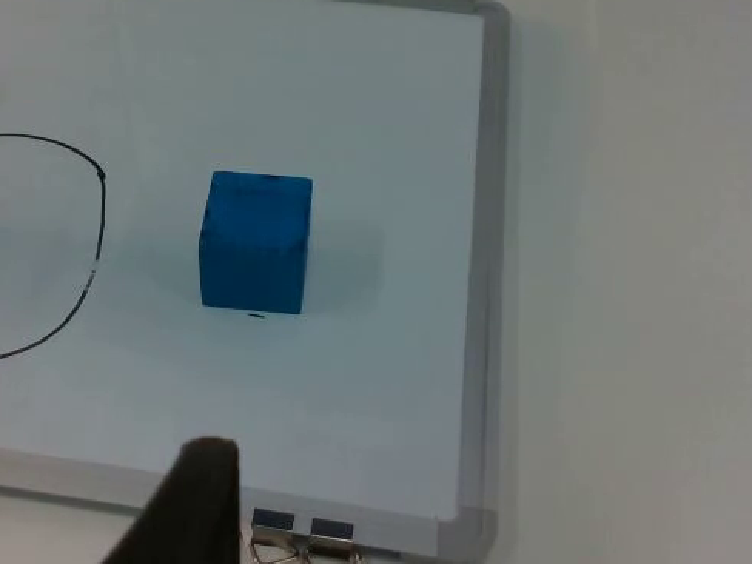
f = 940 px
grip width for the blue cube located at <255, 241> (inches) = 2.0
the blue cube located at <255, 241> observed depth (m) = 0.430
